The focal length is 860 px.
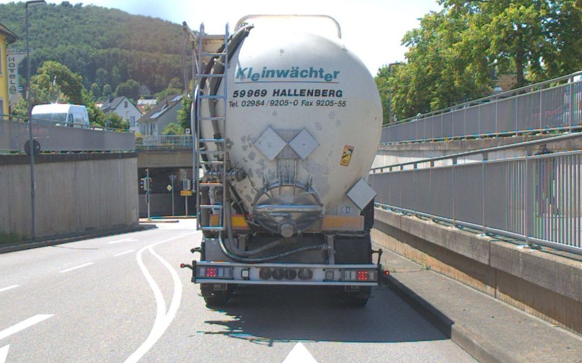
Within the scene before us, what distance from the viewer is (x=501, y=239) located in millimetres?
12394

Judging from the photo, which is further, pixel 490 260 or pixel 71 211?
pixel 71 211

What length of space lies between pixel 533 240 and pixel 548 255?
1.18 meters

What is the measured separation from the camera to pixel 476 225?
14.1 metres

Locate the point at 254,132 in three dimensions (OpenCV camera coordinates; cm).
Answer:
(-45, -57, 1053)

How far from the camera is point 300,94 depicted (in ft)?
34.5

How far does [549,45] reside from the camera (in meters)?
33.1

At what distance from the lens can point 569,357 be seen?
7.58 metres

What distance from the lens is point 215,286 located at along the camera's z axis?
12187 mm

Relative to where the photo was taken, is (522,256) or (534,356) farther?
(522,256)

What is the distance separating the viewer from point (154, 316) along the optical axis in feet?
38.1

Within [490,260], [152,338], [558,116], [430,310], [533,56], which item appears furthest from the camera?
[533,56]

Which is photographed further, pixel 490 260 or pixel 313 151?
pixel 490 260

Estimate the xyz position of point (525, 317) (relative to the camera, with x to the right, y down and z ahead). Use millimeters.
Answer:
(2846, 1570, 10342)

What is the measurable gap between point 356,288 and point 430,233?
5492 millimetres

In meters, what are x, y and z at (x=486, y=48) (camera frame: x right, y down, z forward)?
(7.96, -5.17, 34.99)

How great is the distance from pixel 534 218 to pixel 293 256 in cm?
311

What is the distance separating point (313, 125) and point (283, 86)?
0.57 metres

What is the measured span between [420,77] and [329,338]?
42438mm

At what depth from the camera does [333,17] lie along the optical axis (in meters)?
11.1

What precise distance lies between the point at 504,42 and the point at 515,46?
156cm

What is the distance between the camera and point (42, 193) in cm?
3369

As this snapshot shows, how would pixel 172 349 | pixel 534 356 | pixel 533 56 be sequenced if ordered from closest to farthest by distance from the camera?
pixel 534 356 < pixel 172 349 < pixel 533 56
